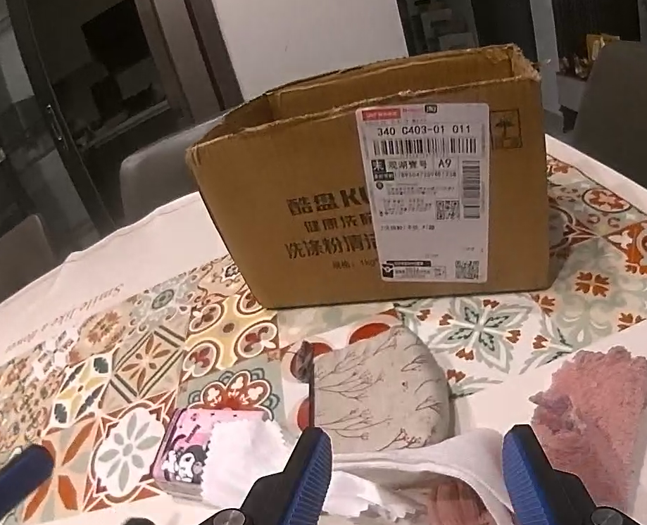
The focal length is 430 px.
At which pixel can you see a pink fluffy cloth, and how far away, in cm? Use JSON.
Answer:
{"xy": [600, 415], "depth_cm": 14.6}

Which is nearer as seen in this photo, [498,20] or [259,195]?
[259,195]

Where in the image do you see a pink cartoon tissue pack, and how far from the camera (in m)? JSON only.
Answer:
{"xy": [184, 457], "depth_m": 0.226}

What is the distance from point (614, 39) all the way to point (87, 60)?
12.778 ft

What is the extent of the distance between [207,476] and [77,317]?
0.418 meters

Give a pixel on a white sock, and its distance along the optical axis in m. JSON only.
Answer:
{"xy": [452, 457], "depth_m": 0.133}

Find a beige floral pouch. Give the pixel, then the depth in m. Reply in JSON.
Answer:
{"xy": [381, 394], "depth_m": 0.229}

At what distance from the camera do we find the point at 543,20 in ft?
6.946

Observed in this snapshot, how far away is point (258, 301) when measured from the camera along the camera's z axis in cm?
36.6

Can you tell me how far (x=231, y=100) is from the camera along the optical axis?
56.99 inches

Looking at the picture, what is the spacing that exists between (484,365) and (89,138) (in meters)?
4.003

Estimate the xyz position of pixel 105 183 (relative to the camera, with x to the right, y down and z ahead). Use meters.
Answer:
(-1.897, -0.721, 3.383)

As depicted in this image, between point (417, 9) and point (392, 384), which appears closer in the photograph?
point (392, 384)

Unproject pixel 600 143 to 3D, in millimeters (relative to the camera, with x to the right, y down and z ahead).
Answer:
(352, -172, 475)

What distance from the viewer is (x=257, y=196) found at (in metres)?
0.292

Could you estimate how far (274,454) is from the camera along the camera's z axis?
21.3cm

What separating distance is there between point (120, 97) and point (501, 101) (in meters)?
3.980

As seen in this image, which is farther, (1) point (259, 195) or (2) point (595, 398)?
(1) point (259, 195)

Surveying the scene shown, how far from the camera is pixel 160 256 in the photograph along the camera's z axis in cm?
56.8

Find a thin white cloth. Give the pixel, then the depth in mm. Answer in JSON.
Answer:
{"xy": [248, 464], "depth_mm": 210}

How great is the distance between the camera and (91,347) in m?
0.438

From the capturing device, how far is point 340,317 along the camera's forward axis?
1.069 ft

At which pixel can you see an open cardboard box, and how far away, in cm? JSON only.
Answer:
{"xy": [374, 204], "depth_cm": 27.1}
